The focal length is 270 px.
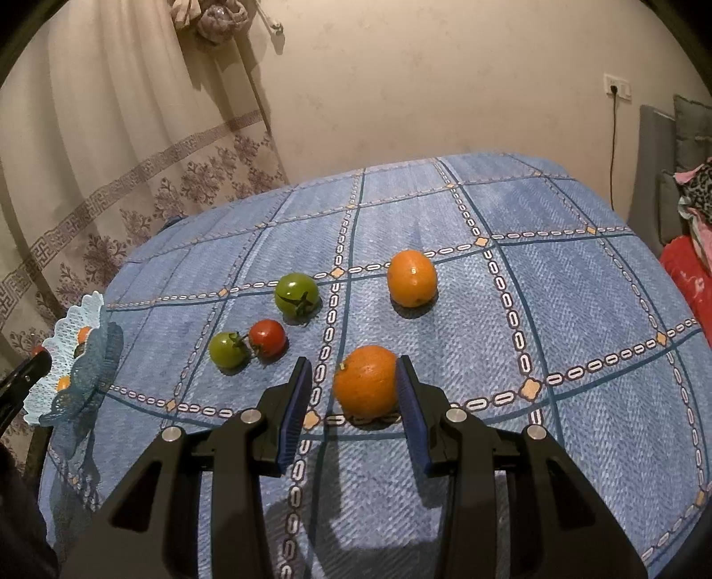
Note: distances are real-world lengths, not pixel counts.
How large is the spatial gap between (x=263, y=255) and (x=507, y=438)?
0.922 ft

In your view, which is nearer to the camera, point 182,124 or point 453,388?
point 453,388

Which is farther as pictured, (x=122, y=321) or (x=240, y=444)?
(x=122, y=321)

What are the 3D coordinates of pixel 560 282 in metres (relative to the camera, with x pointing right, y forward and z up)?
(0.149, 0.157, 0.008)

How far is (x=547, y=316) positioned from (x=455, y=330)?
0.063m

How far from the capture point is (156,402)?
0.576 feet

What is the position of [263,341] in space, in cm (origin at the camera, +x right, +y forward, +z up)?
(-6.1, 17.6, -3.2)

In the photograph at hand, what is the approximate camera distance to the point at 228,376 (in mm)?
182

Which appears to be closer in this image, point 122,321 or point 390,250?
point 390,250

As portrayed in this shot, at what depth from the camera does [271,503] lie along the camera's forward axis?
0.111 metres

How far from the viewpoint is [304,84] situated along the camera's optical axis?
0.797 meters

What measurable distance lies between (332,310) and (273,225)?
0.632ft

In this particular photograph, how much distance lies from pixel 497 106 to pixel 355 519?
45.04 inches

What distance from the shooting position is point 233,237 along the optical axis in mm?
346

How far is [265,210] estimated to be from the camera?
39.5 cm

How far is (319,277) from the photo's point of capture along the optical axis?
0.782 ft

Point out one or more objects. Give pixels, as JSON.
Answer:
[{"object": "socket", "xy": [621, 86]}]

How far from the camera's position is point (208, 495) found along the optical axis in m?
0.115
